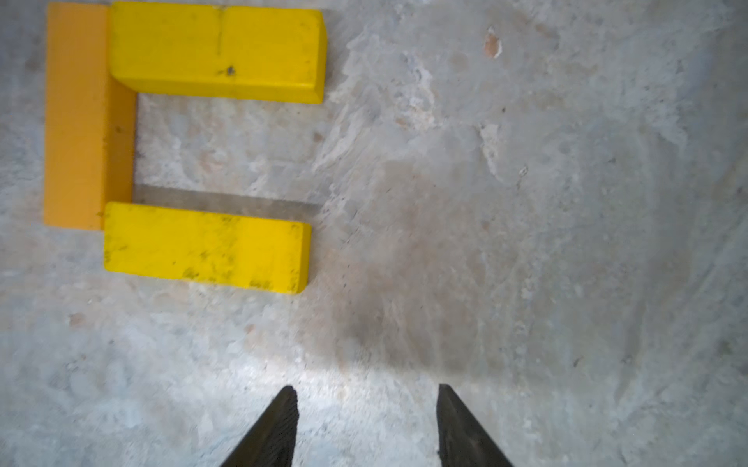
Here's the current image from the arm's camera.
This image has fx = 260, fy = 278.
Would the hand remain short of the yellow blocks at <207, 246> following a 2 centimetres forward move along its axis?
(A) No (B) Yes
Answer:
B
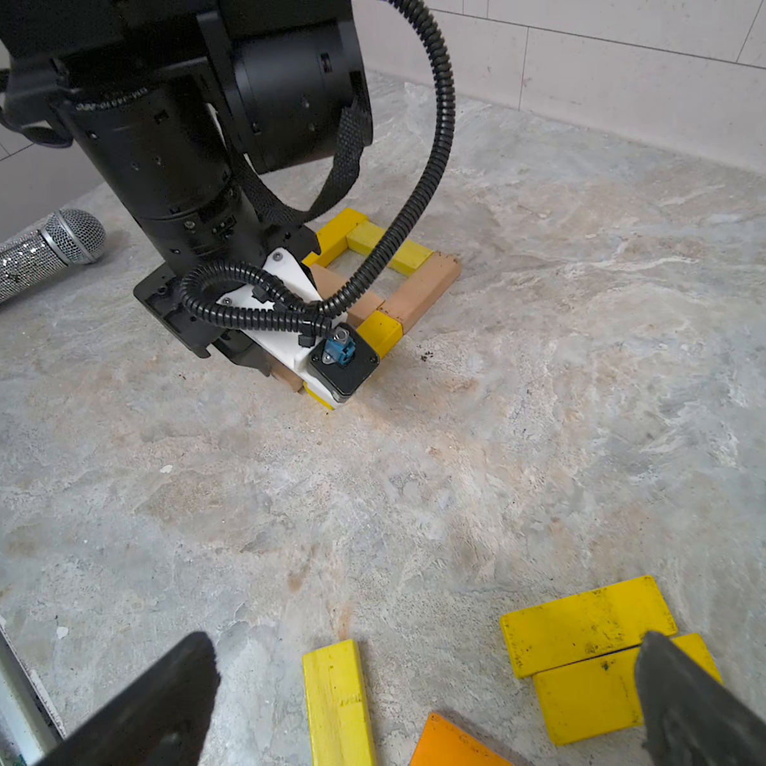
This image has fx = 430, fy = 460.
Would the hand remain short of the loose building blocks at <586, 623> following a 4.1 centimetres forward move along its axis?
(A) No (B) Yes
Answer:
B
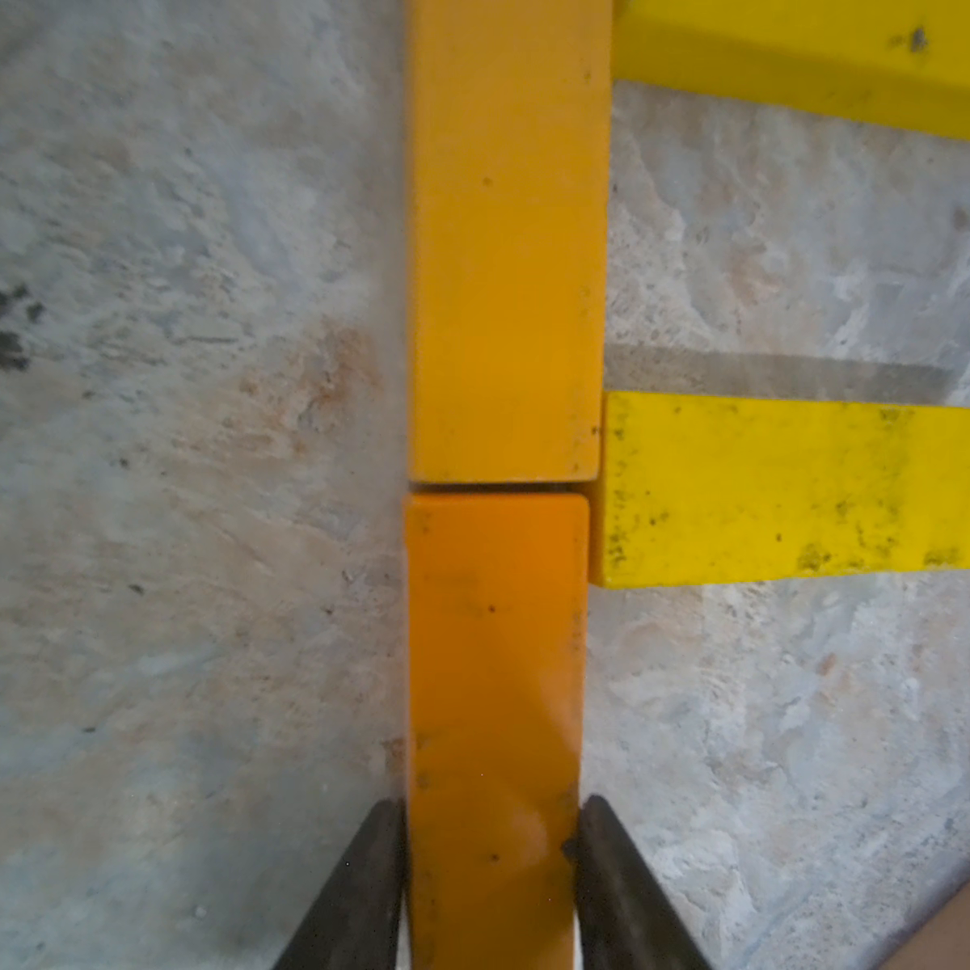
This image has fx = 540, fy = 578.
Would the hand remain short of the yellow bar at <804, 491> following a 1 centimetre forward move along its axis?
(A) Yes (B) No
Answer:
A
